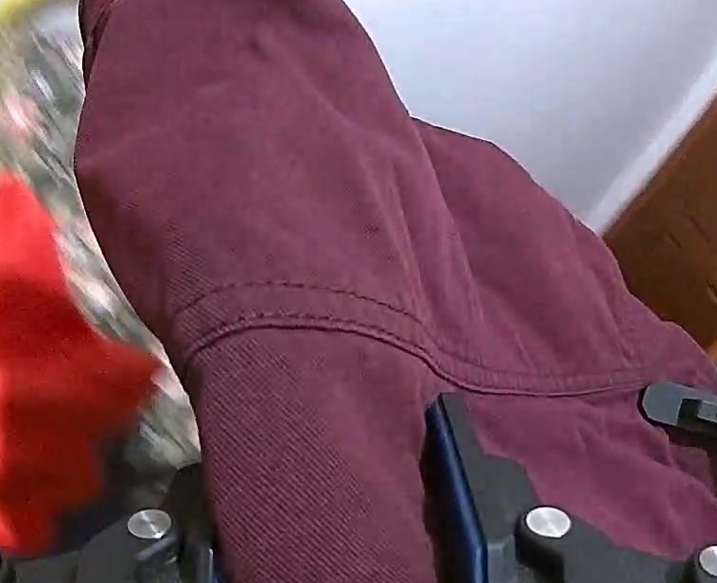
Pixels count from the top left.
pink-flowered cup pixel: not visible
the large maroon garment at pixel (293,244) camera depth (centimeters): 11
